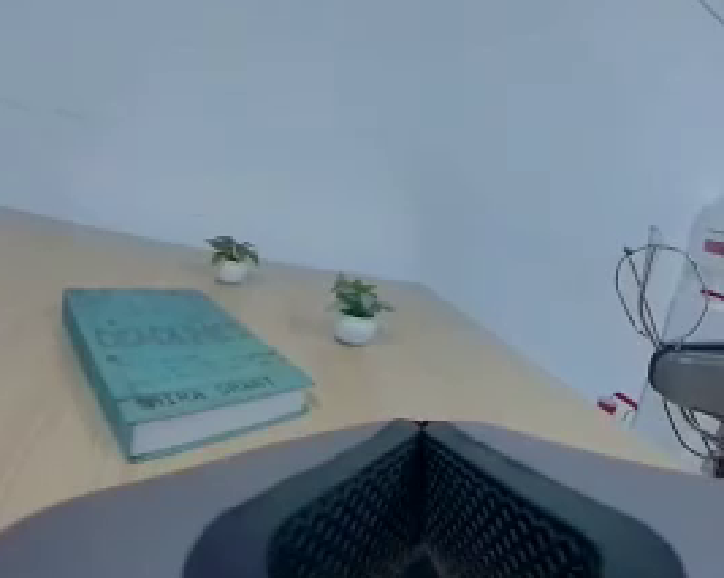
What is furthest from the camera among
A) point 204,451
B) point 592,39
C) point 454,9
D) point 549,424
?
point 592,39

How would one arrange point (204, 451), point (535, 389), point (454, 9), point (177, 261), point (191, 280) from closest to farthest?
1. point (204, 451)
2. point (535, 389)
3. point (191, 280)
4. point (177, 261)
5. point (454, 9)

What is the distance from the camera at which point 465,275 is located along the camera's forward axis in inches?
45.39

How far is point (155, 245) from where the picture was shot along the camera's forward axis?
848 millimetres

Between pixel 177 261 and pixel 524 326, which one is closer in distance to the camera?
pixel 177 261

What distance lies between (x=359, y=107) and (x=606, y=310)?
3.800 ft

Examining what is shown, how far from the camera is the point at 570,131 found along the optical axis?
1117mm

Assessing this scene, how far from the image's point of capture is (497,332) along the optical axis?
124.8cm

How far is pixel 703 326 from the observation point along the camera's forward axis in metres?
1.387

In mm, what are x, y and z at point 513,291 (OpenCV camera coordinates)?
(469, 17, 1221)

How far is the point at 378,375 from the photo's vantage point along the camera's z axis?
0.518 meters

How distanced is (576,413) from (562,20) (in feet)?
3.840

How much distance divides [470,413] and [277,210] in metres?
0.682

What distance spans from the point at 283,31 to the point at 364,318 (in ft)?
2.337

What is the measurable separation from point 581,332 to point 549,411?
1030 millimetres

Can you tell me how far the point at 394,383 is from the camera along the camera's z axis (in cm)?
50.1

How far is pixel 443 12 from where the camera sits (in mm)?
909

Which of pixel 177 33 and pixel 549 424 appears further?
pixel 177 33

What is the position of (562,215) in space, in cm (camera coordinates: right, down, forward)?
(64.3, -22.3, 119.6)

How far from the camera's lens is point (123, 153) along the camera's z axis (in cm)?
83.2

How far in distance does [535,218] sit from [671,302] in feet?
3.037

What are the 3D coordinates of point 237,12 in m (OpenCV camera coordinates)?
(-0.306, -0.617, 0.795)

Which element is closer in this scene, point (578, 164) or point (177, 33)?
point (177, 33)
